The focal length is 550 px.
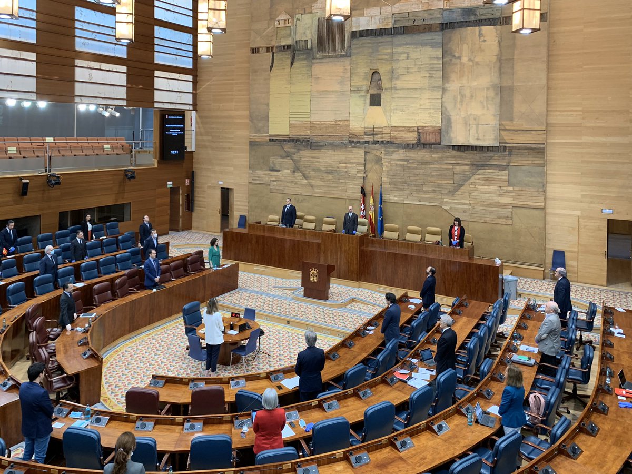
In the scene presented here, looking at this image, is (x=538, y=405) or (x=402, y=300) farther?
(x=402, y=300)

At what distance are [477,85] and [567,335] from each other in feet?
29.0

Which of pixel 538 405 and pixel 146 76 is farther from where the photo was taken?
pixel 146 76

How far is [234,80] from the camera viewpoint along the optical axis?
20391mm

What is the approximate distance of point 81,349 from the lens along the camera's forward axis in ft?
26.9

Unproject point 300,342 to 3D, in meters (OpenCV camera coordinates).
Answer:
(-0.30, 2.05, 10.77)

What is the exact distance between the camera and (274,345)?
416 inches

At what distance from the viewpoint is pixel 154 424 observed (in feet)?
19.2

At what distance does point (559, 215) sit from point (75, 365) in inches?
493

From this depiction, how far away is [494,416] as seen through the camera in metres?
5.91

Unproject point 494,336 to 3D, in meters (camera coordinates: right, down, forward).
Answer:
(3.17, 1.77, 9.84)

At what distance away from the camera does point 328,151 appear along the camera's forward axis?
59.7 ft

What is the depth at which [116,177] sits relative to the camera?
1828 centimetres

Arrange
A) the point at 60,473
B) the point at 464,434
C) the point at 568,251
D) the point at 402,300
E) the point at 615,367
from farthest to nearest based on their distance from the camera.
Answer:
the point at 568,251
the point at 402,300
the point at 615,367
the point at 464,434
the point at 60,473

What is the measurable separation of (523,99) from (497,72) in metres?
1.03

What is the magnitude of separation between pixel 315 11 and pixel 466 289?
1059 centimetres

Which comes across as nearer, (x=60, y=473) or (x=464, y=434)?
(x=60, y=473)

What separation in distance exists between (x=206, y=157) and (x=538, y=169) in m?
12.2

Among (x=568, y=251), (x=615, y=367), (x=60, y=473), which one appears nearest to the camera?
(x=60, y=473)

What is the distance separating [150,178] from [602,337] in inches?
617

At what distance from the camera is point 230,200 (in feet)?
68.4

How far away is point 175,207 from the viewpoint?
848 inches

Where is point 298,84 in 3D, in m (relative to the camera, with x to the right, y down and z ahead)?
(-0.59, -5.13, 18.61)
